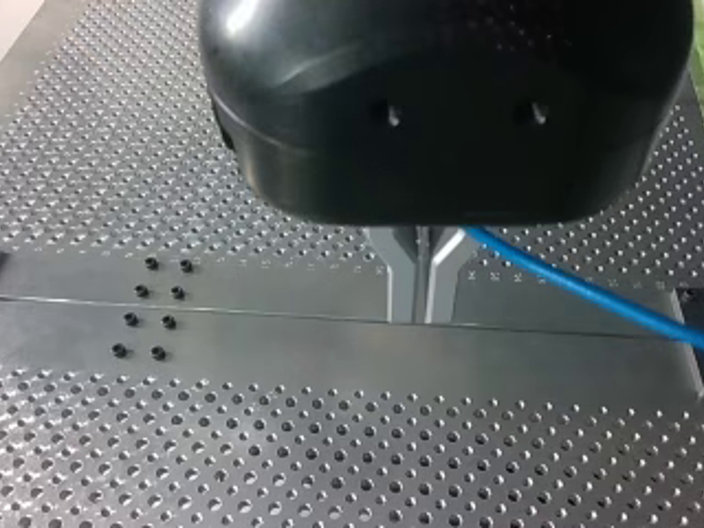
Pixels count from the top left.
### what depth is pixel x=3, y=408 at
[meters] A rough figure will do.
Pixel x=3, y=408 sits about 0.49 meters away.

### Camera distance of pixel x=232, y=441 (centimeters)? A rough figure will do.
Maybe 47 centimeters.

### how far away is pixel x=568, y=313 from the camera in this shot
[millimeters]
That's 547 millimeters.

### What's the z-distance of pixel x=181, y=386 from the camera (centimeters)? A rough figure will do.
Maybe 50 centimeters.

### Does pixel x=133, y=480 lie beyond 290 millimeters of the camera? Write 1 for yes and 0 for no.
1

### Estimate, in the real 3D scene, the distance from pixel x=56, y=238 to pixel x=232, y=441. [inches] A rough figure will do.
About 10 inches.

